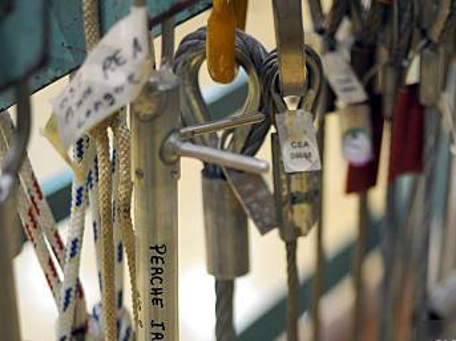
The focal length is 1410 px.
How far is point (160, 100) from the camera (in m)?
1.15
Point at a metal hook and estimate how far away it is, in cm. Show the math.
Pixel: (19, 133)
Edge pixels: (12, 177), (25, 81)
Span in the image = √((25 − 12)² + (177 − 81)²) = 97 px
Actual span ≈ 7.5 cm
Depth = focal length × actual span / span in the image = 1410 × 7.5 / 97 = 109.0 cm
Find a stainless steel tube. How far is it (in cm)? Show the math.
Pixel: (213, 155)
Edge pixels: (165, 145), (269, 169)
Span in the image = √((269 − 165)² + (169 − 145)²) = 107 px
Actual span ≈ 8.8 cm
Depth = focal length × actual span / span in the image = 1410 × 8.8 / 107 = 116.0 cm
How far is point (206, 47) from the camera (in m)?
1.20
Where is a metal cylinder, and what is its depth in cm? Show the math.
Pixel: (225, 231)
Edge pixels: (216, 178), (233, 279)
Span in the image = √((233 − 216)² + (279 − 178)²) = 102 px
Actual span ≈ 9.4 cm
Depth = focal length × actual span / span in the image = 1410 × 9.4 / 102 = 129.9 cm
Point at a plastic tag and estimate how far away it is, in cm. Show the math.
Pixel: (105, 77)
Edge pixels: (61, 139), (146, 12)
Span in the image = √((146 − 61)² + (139 − 12)²) = 153 px
Actual span ≈ 12.2 cm
Depth = focal length × actual span / span in the image = 1410 × 12.2 / 153 = 112.4 cm
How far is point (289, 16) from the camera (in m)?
1.18
